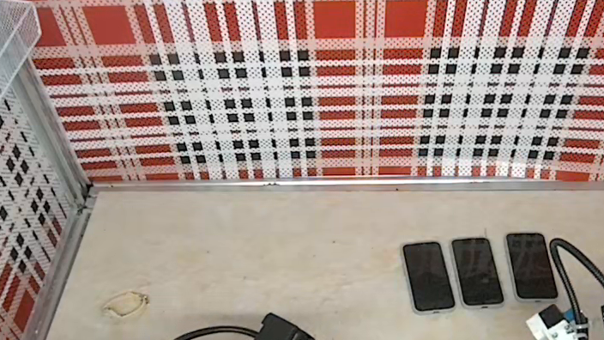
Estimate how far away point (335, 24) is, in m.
1.01
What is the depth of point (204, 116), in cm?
116.4
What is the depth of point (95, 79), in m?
1.09
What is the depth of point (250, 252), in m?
1.12
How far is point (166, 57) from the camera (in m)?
1.06
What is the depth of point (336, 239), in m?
1.15
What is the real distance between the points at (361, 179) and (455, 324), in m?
0.40
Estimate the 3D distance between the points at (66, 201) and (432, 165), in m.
0.74
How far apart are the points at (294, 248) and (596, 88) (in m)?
0.61
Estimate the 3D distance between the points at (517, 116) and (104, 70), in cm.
74.4
